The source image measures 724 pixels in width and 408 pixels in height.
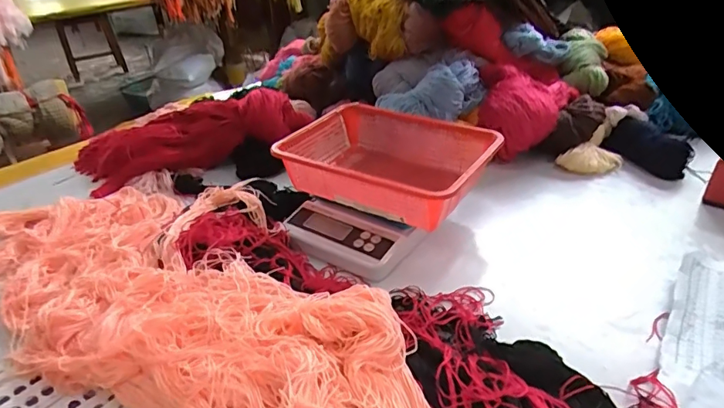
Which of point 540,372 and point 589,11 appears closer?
point 540,372

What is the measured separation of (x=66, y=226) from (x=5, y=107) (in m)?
1.390

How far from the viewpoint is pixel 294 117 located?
0.792 metres

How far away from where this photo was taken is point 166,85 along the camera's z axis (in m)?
2.385

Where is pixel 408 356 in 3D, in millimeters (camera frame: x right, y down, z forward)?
(40, 130, 413)

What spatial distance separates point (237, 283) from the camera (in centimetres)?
47.0

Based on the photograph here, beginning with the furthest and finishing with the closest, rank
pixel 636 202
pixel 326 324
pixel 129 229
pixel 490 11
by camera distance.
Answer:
1. pixel 490 11
2. pixel 636 202
3. pixel 129 229
4. pixel 326 324

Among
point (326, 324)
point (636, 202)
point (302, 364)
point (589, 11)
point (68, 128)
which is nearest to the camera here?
point (302, 364)

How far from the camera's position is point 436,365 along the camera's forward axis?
0.413 m

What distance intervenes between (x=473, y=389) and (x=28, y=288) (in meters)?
0.472

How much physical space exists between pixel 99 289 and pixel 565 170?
0.647 metres

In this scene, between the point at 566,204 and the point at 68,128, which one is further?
the point at 68,128

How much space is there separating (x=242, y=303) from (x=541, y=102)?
53.3 centimetres

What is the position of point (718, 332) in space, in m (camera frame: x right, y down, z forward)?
(0.332, 0.120, 0.452)

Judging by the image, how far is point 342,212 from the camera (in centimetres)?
60.5

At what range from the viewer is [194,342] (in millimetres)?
416

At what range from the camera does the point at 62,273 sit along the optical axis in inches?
22.10

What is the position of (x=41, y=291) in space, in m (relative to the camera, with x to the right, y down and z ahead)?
(-0.354, 0.097, 0.535)

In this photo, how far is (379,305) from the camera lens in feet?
1.416

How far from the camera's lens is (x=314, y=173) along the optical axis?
615 mm

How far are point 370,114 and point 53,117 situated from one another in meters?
1.611

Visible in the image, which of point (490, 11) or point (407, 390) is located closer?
point (407, 390)

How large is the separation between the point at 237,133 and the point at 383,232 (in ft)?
1.126
